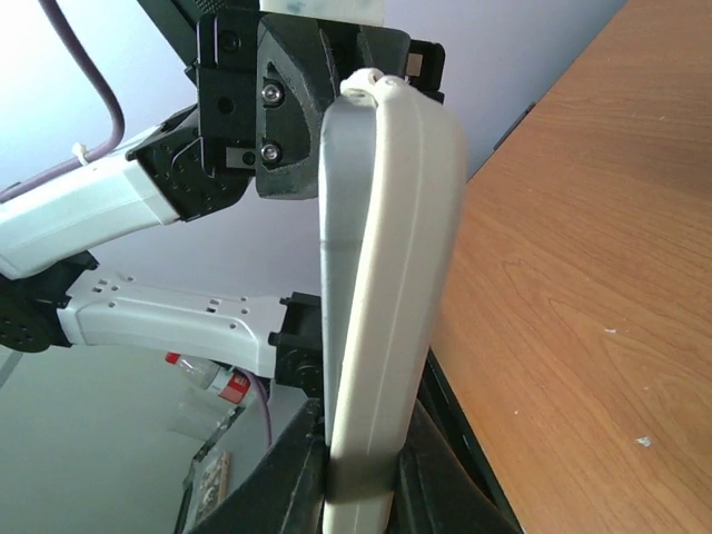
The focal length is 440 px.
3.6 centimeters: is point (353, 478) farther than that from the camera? yes
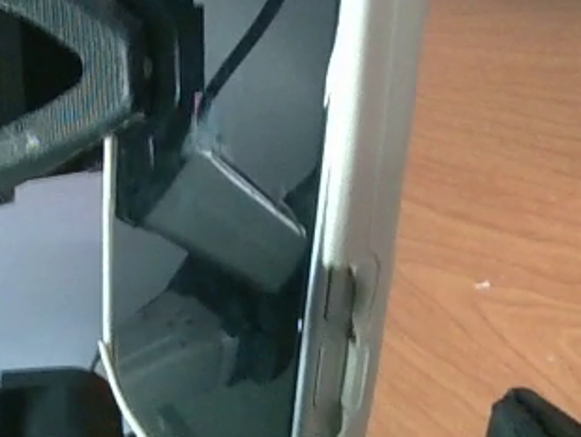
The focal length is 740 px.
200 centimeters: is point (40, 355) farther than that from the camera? no
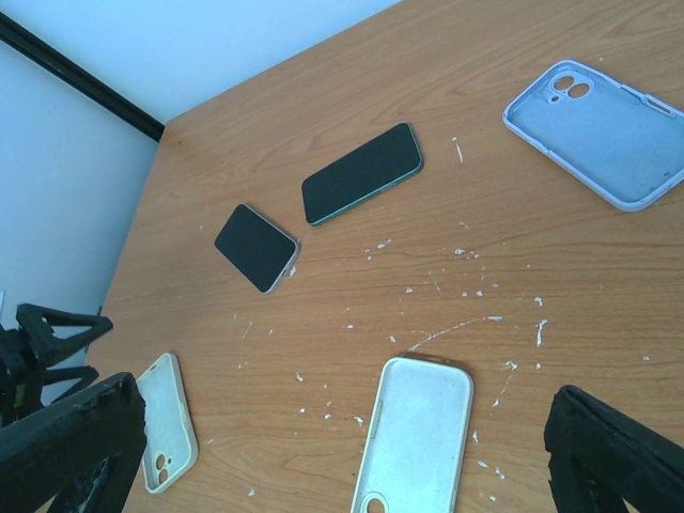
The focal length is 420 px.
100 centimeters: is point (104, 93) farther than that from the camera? no
